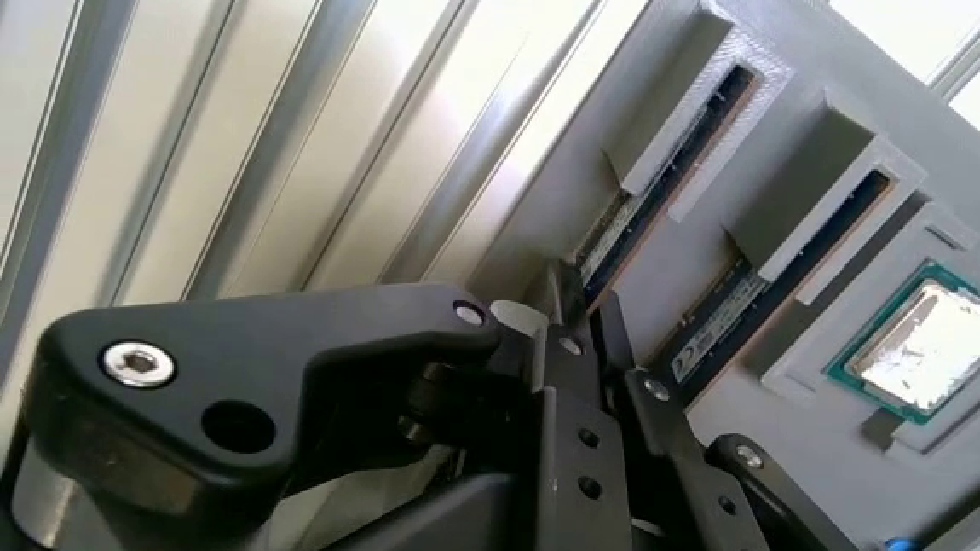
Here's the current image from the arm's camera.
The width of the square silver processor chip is 3.3 cm.
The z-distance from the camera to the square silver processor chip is 16.6 cm.
